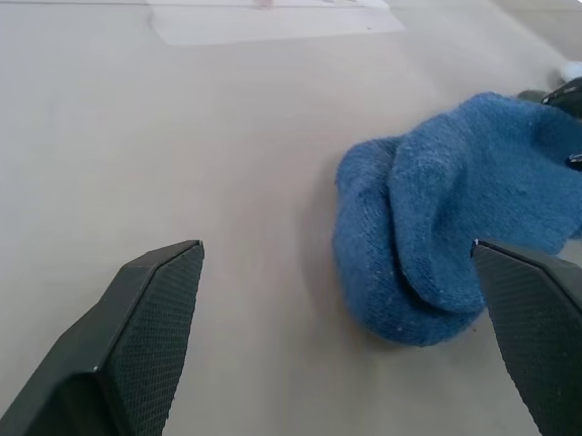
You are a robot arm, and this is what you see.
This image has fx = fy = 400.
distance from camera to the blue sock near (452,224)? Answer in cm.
14.9 cm

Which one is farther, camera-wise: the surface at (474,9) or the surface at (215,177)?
the surface at (474,9)

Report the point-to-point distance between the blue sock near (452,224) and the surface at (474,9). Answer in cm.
30.1 cm

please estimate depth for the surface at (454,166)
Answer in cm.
14.8 cm

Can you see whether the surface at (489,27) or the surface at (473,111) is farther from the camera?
the surface at (489,27)

